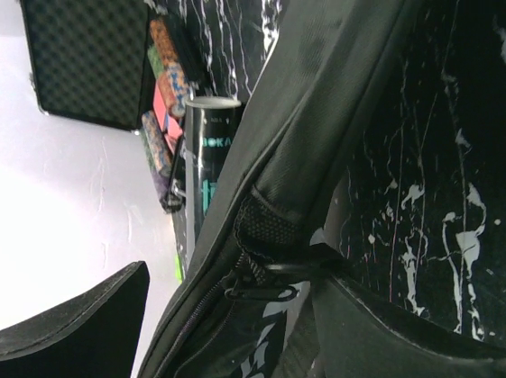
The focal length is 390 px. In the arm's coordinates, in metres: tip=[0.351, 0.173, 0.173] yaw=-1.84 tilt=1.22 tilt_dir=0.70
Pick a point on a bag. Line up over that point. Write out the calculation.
Bag: at (215, 348)
Going straight down, the gripper lands at: (230, 271)
Gap right in the picture ≈ -0.029 m
Gap up in the picture ≈ -0.055 m
Picture right, in the arm's axes = (cos(yaw), sin(yaw)) = (cos(-1.84), sin(-1.84)) = (-0.266, -0.964)
Picture up, in the arm's axes = (-sin(yaw), cos(yaw)) = (0.964, -0.266)
Move = gap right · picture right + gap up · picture up = -0.029 · (-0.266, -0.964) + (-0.055) · (0.964, -0.266) = (-0.045, 0.043) m
Goal = tip + move = (0.351, 0.173) + (-0.045, 0.043) = (0.306, 0.216) m
Length of the move = √((-0.045)² + 0.043²) = 0.062 m
Lined up already (within 0.02 m)? 0.062 ≥ 0.02, so no
